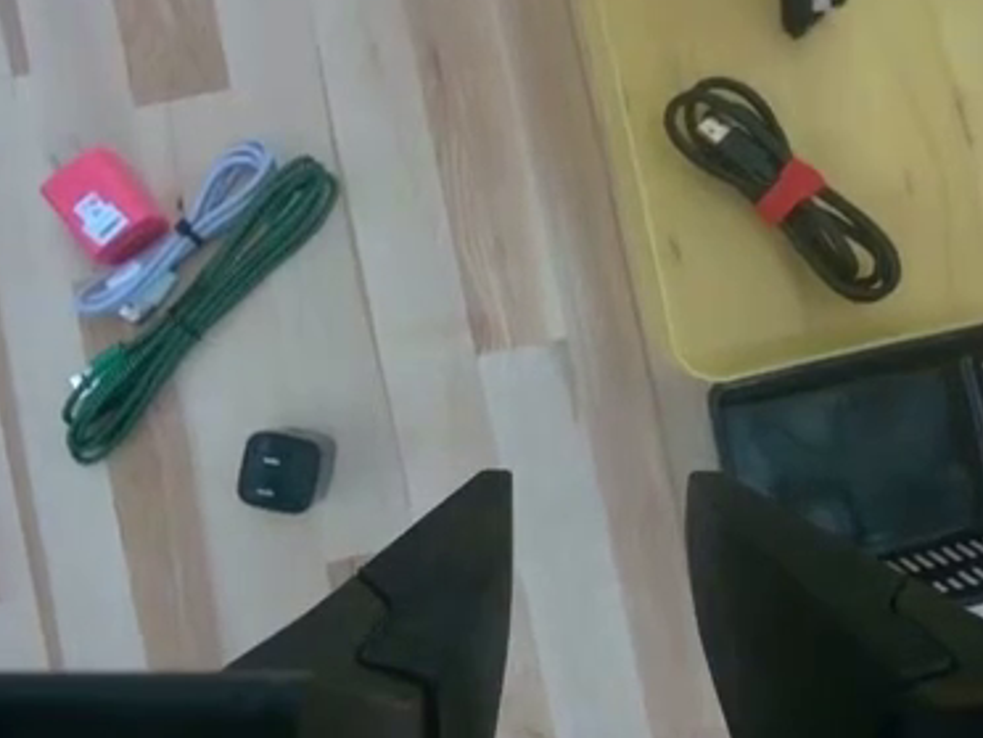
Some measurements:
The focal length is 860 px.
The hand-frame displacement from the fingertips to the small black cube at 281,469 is 110 mm left, 113 mm down and 220 mm forward.
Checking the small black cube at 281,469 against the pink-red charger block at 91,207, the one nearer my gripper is the small black cube.
